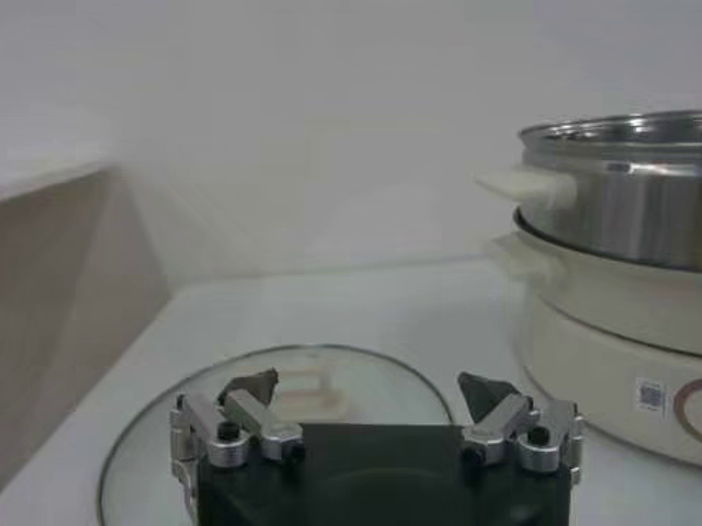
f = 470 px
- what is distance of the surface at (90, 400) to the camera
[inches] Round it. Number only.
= 19
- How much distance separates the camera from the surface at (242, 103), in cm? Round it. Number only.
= 67
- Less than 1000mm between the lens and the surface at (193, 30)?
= Yes.
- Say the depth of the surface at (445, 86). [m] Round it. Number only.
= 0.65
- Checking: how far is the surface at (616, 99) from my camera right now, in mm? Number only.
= 661
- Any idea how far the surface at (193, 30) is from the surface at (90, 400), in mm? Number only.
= 481
